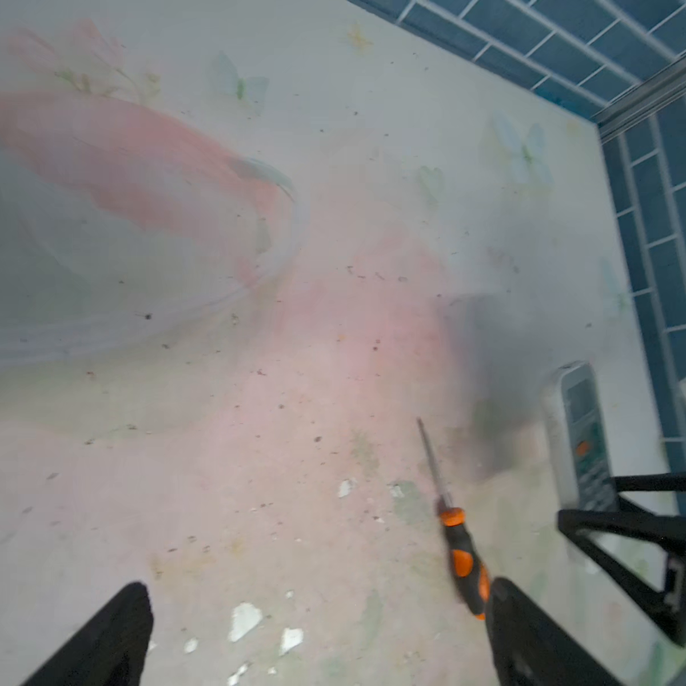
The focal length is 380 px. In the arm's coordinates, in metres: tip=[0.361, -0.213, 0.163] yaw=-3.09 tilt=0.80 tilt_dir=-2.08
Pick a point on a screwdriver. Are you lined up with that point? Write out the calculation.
Screwdriver: pixel (471, 575)
Going straight down, the gripper lands at: (183, 514)
Offset right in the picture ≈ 0.217 m
Offset up in the picture ≈ -0.057 m
Picture right, in the arm's axes = (cos(yaw), sin(yaw)) = (cos(-3.09), sin(-3.09)) = (-0.999, -0.052)
Picture up, in the arm's axes = (-sin(yaw), cos(yaw)) = (0.052, -0.999)
Move = offset right × picture right + offset up × picture up = 0.217 × (-0.999, -0.052) + (-0.057) × (0.052, -0.999) = (-0.220, 0.046) m
New position = tip + move = (0.361, -0.213) + (-0.220, 0.046) = (0.141, -0.167) m
Length of the move = √((-0.220)² + 0.046²) = 0.225 m
Lined up (within 0.02 m)? 0.225 ≥ 0.02, so no
